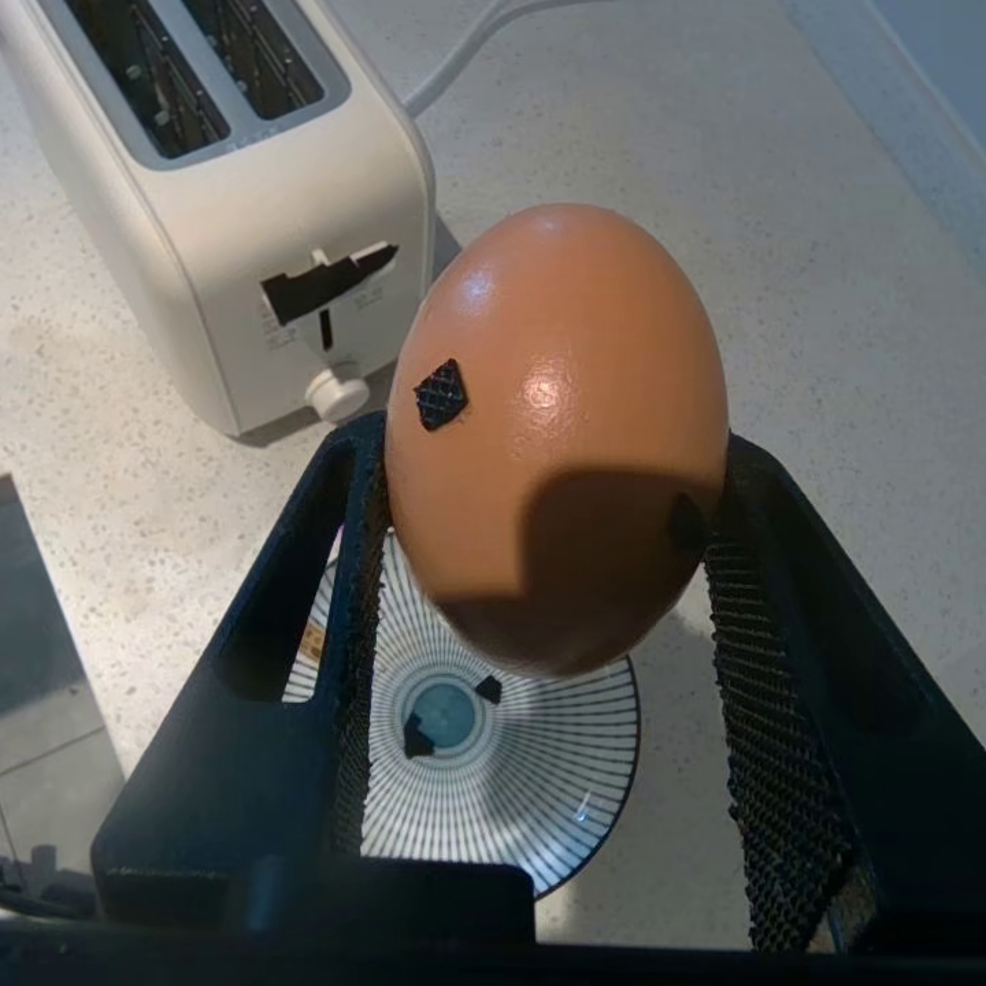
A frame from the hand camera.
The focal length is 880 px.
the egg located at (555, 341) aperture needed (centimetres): 4
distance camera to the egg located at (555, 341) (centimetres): 9
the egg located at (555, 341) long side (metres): 0.06
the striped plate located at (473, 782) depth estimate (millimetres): 420
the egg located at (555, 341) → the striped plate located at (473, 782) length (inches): 14
